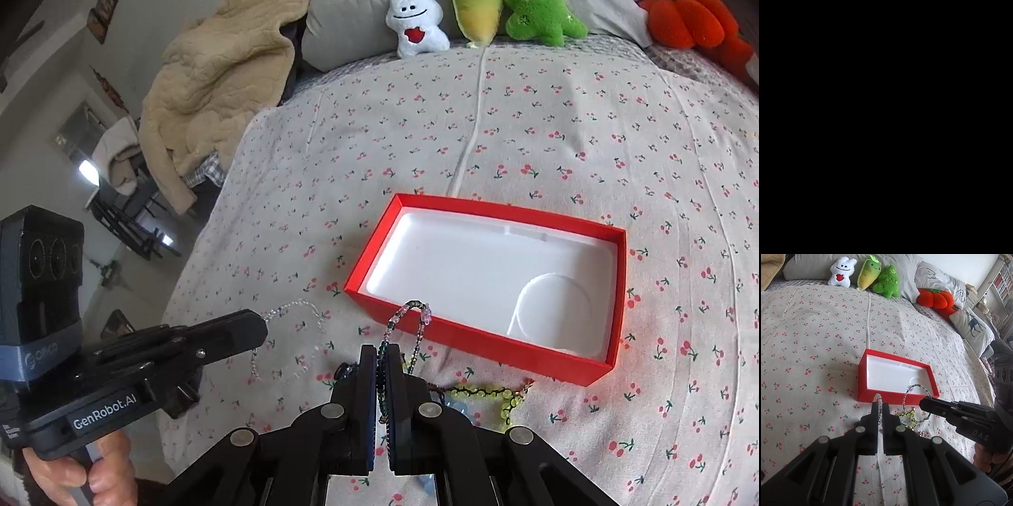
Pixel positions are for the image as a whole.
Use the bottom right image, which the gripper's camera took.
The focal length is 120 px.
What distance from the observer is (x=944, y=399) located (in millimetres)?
339

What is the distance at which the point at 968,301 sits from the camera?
85.2 centimetres

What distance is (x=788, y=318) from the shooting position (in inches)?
9.23

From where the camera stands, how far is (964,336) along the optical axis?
2.379 feet

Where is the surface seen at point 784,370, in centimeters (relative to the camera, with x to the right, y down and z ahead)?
(-20.6, -1.6, 17.6)

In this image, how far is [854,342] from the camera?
0.949 ft

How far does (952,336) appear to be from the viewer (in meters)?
0.566

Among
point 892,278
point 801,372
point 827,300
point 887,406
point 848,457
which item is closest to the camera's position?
point 848,457

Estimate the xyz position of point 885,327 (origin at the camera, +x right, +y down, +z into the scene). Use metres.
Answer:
(-0.003, -0.179, 0.380)

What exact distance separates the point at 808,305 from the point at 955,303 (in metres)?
1.185

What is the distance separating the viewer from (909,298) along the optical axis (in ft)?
2.272

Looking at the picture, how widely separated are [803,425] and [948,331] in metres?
0.738

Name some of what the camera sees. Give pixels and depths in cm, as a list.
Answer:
- bedspread (806, 341): 23.0 cm

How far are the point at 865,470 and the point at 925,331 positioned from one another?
0.529 metres

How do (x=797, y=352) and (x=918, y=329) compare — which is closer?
(x=797, y=352)

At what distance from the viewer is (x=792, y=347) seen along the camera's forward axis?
209 mm

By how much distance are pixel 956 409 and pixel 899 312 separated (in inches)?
16.85

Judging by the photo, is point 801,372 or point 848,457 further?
point 801,372
